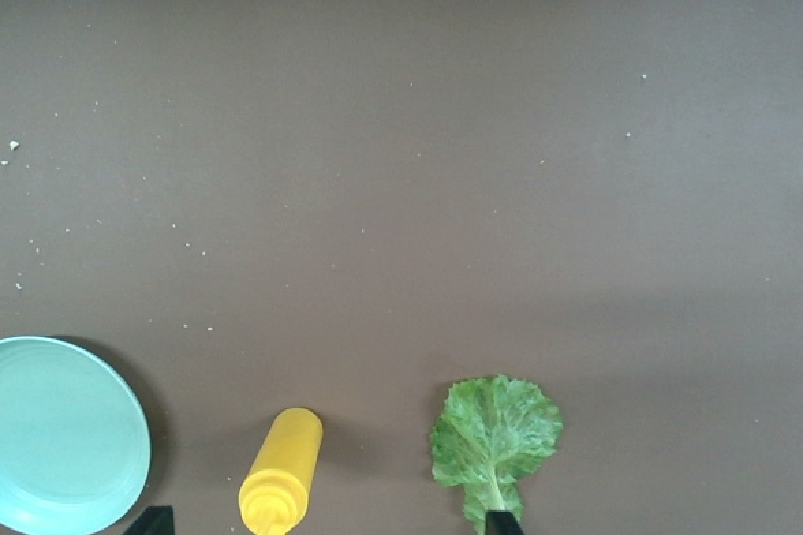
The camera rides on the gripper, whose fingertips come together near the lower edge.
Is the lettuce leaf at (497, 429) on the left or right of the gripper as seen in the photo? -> For the lettuce leaf at (497, 429), it's right.
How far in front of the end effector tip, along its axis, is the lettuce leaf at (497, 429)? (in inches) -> 11.7 inches.
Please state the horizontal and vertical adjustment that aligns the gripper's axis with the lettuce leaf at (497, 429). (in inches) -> It's 5.0 inches to the right and 2.5 inches down.
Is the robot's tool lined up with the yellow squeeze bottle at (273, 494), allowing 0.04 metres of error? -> no
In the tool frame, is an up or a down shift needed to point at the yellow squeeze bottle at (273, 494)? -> Move the gripper down.
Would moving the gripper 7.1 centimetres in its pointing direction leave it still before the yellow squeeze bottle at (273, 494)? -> yes
